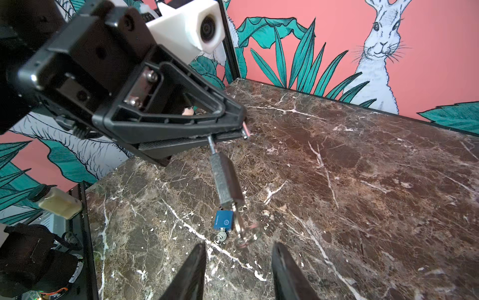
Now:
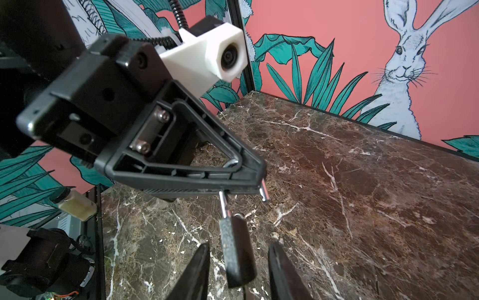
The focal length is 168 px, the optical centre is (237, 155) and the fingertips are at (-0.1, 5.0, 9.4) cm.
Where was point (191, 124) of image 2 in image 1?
[177, 86]
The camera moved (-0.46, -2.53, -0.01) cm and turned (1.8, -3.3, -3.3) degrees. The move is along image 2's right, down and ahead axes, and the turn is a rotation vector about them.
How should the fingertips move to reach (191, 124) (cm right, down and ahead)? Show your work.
Match in image 1: (177, 86)
Lens distortion: small
With the camera's turn undone = (177, 86) rotated by (-1.8, 3.3, 3.3) degrees = (192, 90)
Disparity in y = 90 − 124 = -34 px
Pixels from centre = 90 − 155 = -65 px
Depth = (focal length × move down − pixels from centre × move ahead) ÷ disparity = (168 × (-2.53) − (-65) × (-0.01)) ÷ (-34) = (-425.04 − 0.65) ÷ (-34) = -425.69 ÷ (-34) = 12.5 cm
Right of the camera ≈ -3.4 cm
Down from the camera ≈ -2.1 cm
From the fingertips = (right, down, depth) − fingertips = (-3.4, -2.1, 12.5) − (-0.1, 5.0, 9.4) = (-3.3, -7.1, 3.1) cm
Between the fingers? no
